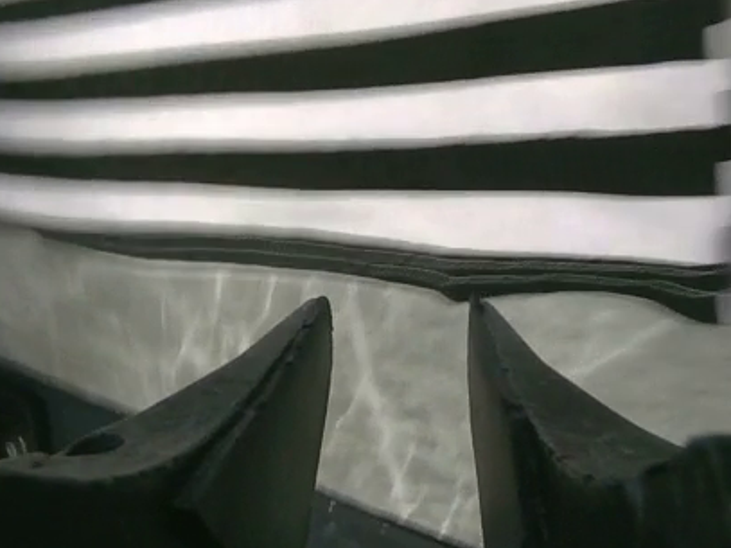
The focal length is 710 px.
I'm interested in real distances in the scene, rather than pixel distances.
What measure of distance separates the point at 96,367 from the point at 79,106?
0.15m

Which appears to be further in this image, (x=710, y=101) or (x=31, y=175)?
(x=31, y=175)

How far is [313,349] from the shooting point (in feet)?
0.42

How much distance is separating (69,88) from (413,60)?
197 mm

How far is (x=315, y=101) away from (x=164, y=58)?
3.24 inches

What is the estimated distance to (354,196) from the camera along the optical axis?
0.27m

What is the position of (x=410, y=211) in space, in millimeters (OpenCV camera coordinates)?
(16, -23, 253)

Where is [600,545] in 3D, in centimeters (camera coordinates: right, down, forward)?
(1.7, 1.9, 4.9)

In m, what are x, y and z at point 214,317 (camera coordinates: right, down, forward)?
(-0.070, 0.020, 0.337)

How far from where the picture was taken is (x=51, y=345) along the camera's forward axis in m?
0.44

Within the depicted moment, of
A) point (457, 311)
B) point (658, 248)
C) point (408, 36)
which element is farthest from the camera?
point (457, 311)

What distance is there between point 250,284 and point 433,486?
115 mm

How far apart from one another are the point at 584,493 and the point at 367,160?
22.1 cm

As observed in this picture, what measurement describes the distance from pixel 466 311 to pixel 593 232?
0.06 metres

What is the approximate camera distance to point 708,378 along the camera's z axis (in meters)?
0.21

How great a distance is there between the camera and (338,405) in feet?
1.01

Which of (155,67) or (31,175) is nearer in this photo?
(155,67)

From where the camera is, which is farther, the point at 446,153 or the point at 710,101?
the point at 446,153

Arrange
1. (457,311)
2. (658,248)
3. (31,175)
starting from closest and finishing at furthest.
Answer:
(658,248), (457,311), (31,175)

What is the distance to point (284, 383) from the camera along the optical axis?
104 mm

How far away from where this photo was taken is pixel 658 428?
0.734 ft

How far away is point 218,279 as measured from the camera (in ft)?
1.07

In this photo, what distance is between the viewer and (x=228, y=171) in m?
0.30
